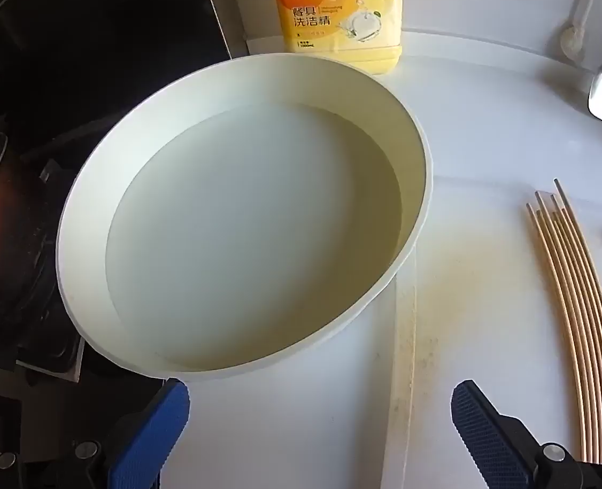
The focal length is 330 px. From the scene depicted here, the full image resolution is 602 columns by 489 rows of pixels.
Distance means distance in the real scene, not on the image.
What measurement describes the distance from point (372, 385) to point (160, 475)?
0.18 m

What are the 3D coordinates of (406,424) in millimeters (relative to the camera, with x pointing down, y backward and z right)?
(110, -174, 65)

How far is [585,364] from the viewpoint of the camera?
160mm

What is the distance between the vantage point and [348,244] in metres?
0.23

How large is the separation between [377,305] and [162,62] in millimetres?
385

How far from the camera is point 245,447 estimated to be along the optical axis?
190mm

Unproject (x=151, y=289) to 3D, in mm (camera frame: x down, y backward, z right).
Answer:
(32, -234, -116)

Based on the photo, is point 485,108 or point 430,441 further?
point 485,108

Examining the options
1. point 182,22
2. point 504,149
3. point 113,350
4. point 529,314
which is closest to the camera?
point 113,350

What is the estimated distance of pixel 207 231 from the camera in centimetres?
25.1

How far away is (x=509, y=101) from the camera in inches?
12.43

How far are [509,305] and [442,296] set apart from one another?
0.05 meters

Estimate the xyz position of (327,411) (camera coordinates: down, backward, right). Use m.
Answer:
(0.109, -0.193, 0.017)

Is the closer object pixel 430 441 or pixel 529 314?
pixel 430 441

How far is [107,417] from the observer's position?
21.4cm

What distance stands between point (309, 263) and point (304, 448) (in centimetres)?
12.6

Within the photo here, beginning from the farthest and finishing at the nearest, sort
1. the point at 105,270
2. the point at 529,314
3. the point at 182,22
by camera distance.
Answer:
1. the point at 182,22
2. the point at 105,270
3. the point at 529,314

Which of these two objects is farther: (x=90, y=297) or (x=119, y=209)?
(x=119, y=209)

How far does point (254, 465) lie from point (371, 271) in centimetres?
15.5

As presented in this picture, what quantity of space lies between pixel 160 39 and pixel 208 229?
270 mm

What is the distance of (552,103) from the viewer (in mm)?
313

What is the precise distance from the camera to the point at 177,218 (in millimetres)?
263

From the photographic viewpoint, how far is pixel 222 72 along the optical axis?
0.941 ft
